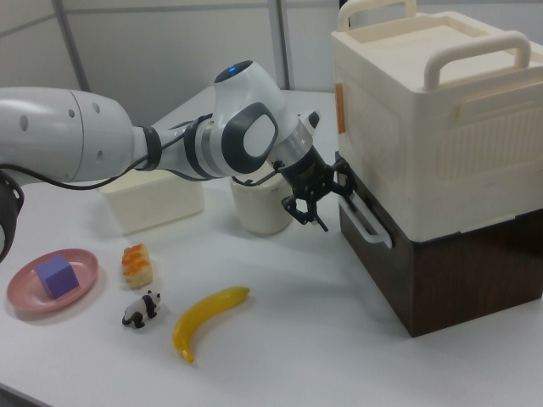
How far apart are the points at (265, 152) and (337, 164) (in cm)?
20.1
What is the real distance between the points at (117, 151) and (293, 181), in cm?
35.8
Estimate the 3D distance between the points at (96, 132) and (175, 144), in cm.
23.3
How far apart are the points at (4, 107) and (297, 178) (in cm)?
47.4
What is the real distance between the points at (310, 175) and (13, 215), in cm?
48.7
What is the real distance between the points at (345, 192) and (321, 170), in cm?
8.0
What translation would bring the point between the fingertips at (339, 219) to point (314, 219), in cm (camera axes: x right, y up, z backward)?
-5.1, 0.1, 3.1
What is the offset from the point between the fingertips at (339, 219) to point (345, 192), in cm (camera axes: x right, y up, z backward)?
0.5, 5.1, 4.0
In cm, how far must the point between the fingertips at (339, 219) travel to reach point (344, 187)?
6.6
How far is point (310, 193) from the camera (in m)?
0.91
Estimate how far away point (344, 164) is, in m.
0.91
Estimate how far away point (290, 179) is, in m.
0.88
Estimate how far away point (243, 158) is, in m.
0.75
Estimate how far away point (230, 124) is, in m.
0.74
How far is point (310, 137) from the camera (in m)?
0.86
